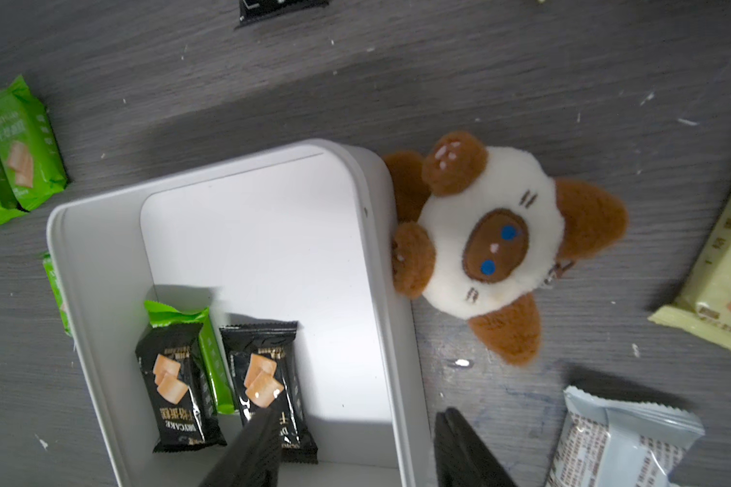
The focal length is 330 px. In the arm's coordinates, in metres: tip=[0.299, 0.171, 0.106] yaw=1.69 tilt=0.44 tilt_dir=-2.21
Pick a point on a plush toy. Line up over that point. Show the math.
Plush toy: at (488, 235)
Spot straight below the gripper: (399, 357)
Offset right in the image ≈ 0.030 m
Offset up in the image ≈ 0.044 m
Image right, in the arm's axes = (cos(yaw), sin(yaw)) = (cos(1.69), sin(1.69)) = (-0.119, 0.993)
Image up, in the arm's axes = (-sin(yaw), cos(yaw)) = (-0.993, -0.119)
Move = offset right × image right + offset up × image up = 0.030 × (-0.119, 0.993) + 0.044 × (-0.993, -0.119) = (-0.047, 0.025) m
Goal = tip + move = (0.299, 0.171) + (-0.047, 0.025) = (0.252, 0.196) m
Distance to move = √((-0.047)² + 0.025²) = 0.053 m
Lined up to begin with (within 0.02 m)? 0.053 ≥ 0.02, so no
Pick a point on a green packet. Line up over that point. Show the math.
Green packet: at (213, 352)
Spot straight below the gripper: (399, 357)
Offset right in the image ≈ -0.136 m
Offset up in the image ≈ -0.043 m
Image right, in the arm's axes = (cos(yaw), sin(yaw)) = (cos(1.69), sin(1.69)) = (-0.119, 0.993)
Image up, in the arm's axes = (-sin(yaw), cos(yaw)) = (-0.993, -0.119)
Move = offset right × image right + offset up × image up = -0.136 × (-0.119, 0.993) + (-0.043) × (-0.993, -0.119) = (0.059, -0.130) m
Goal = tip + move = (0.299, 0.171) + (0.059, -0.130) = (0.358, 0.041) m
Distance to move = √(0.059² + (-0.130)²) = 0.143 m
Lined up to begin with (within 0.02 m)? 0.143 ≥ 0.02, so no
